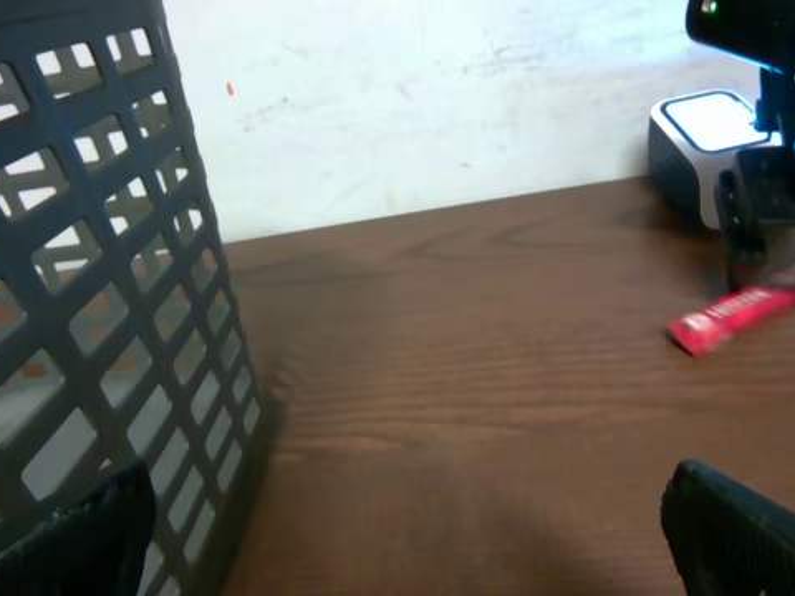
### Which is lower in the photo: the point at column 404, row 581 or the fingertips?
The point at column 404, row 581.

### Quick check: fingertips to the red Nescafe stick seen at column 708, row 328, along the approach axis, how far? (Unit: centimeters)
Approximately 22.4 centimeters.

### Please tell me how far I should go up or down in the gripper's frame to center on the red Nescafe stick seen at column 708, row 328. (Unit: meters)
0.093 meters down.

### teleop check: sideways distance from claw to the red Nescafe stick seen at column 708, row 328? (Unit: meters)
0.192 meters to the right.

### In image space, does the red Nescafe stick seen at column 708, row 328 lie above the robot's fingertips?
Yes.

